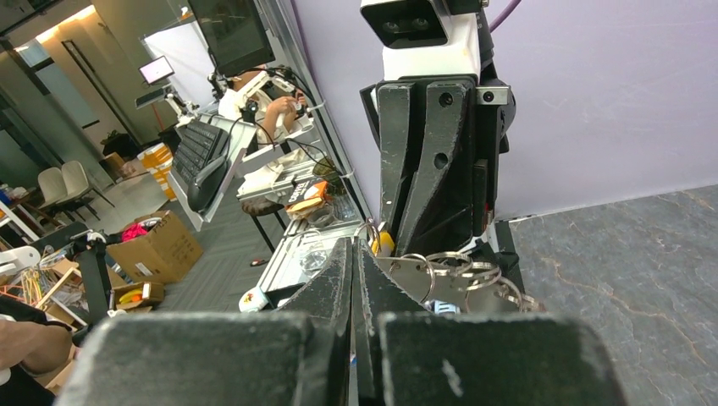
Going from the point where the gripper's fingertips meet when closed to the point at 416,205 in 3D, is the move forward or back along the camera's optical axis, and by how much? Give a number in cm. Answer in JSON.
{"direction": "forward", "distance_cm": 4.8}

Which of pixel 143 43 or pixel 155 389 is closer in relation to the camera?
pixel 155 389

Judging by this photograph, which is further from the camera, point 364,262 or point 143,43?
point 143,43

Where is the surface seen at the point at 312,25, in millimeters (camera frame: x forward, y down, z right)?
(704, -345, -88)

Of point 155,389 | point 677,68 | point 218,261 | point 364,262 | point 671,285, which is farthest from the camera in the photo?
point 218,261

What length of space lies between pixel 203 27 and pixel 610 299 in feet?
2.975

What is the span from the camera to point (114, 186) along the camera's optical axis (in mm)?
5176

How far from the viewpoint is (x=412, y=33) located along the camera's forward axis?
0.206 meters

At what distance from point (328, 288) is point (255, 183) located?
144.8 centimetres

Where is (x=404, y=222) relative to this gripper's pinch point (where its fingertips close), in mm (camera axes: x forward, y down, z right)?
(48, -7, 27)

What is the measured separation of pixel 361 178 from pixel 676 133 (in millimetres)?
636

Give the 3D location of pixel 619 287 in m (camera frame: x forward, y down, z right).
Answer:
(0.571, 0.132, 0.414)

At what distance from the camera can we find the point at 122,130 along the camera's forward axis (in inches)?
187.90

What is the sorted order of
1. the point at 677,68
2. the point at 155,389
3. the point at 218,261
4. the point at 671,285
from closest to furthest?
the point at 155,389
the point at 671,285
the point at 677,68
the point at 218,261

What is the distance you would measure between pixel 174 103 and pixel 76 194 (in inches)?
68.81

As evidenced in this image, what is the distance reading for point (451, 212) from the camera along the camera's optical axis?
21.9 centimetres

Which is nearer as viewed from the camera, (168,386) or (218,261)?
(168,386)

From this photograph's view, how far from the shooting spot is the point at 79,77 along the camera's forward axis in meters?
4.485

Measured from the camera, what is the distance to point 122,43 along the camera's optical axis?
14.460 ft

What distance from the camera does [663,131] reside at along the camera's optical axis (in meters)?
0.695

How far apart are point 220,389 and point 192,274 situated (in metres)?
3.101

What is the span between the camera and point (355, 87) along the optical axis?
760 mm

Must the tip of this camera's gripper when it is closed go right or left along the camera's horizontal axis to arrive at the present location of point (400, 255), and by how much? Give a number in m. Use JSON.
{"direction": "right", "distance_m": 0.024}

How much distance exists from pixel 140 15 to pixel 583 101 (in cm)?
515.4

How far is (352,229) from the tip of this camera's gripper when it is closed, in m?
0.844

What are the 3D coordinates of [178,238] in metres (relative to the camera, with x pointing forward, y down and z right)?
(2.857, 0.276, -1.410)

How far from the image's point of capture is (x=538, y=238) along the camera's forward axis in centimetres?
71.8
